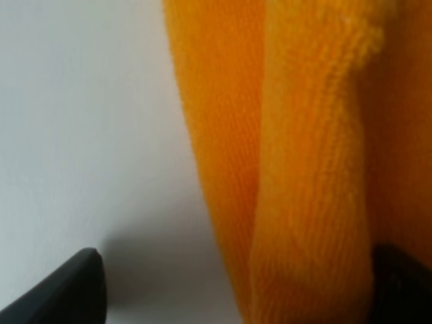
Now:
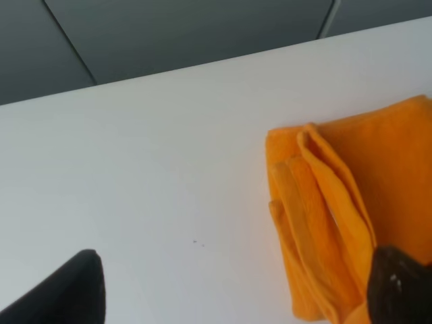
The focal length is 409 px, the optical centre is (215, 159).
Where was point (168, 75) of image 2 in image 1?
out of view
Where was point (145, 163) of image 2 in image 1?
out of view
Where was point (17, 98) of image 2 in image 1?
out of view
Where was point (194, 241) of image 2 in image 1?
out of view
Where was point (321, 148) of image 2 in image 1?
out of view
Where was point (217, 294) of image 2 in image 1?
out of view
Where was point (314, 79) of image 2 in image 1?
out of view
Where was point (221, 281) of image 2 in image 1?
out of view
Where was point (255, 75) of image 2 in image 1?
out of view
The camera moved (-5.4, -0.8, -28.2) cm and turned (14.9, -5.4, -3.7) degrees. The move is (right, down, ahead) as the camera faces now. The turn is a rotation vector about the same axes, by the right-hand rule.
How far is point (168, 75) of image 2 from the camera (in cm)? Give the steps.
Same point in image 1: out of view, so can't triangulate
Depth: about 43.7 cm
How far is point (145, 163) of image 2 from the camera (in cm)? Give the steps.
Same point in image 1: out of view, so can't triangulate
Depth: about 41.1 cm
